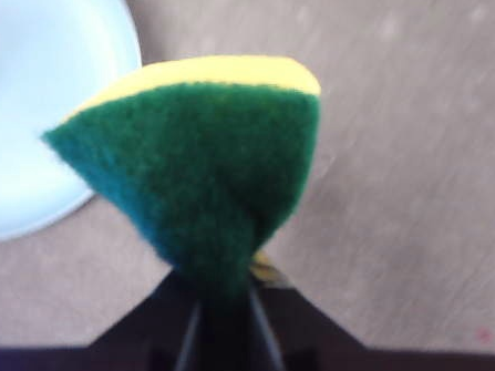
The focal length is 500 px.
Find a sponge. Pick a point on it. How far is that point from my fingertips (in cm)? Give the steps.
Where the fingertips would meet: pixel (227, 275), depth: about 12.3 cm
Sponge: pixel (198, 145), depth: about 10.1 cm
Ahead = object depth - fingertip depth = 10.1 - 12.3 = -2.2 cm
Right of the fingertips: about -0.6 cm
Down from the fingertips: about -3.2 cm
Total distance = sqrt(ahead^2 + right^2 + down^2) = sqrt((-2.2)^2 + (-0.6)^2 + (-3.2)^2) = 3.9 cm
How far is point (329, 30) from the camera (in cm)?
42.0
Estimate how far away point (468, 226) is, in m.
0.376
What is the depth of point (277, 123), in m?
0.105
